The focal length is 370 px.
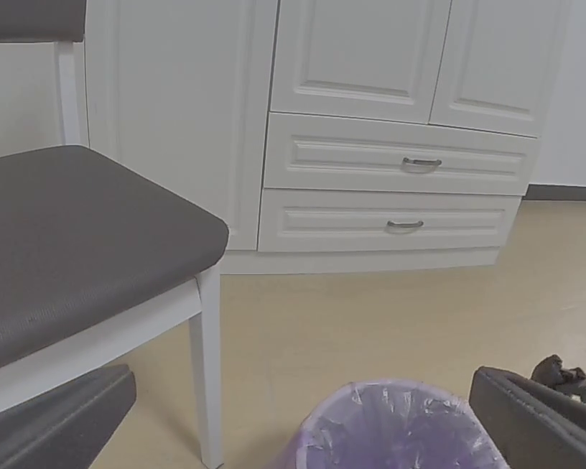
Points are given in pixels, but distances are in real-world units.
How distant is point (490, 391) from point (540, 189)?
2.08 meters

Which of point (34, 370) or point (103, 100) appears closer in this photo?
point (34, 370)

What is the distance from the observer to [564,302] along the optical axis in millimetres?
1002

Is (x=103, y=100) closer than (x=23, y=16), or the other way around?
(x=23, y=16)

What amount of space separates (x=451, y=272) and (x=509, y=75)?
0.61 metres

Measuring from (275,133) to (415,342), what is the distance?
583mm

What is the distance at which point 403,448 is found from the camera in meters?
0.43

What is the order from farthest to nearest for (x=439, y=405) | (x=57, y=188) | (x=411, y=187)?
(x=411, y=187) > (x=439, y=405) > (x=57, y=188)

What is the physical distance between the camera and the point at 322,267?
104.7 centimetres

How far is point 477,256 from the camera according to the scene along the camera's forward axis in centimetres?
112.8

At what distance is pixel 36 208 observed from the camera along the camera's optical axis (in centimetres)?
32.4

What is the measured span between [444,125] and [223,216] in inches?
23.54

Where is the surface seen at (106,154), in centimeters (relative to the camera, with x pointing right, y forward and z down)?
(-42.2, 77.5, -17.3)

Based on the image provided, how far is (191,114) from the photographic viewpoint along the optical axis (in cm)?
76.3

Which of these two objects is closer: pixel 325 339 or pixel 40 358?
pixel 40 358

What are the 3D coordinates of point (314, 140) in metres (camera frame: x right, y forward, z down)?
(0.050, 0.837, -0.216)

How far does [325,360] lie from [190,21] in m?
0.76

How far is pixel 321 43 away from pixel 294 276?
609 mm

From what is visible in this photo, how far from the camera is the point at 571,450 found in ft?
0.17

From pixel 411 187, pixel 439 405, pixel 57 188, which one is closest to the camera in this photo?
pixel 57 188

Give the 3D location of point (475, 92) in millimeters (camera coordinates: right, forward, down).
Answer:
(466, 840, -353)

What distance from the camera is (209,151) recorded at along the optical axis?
0.81m

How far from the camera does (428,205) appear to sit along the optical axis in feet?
3.23
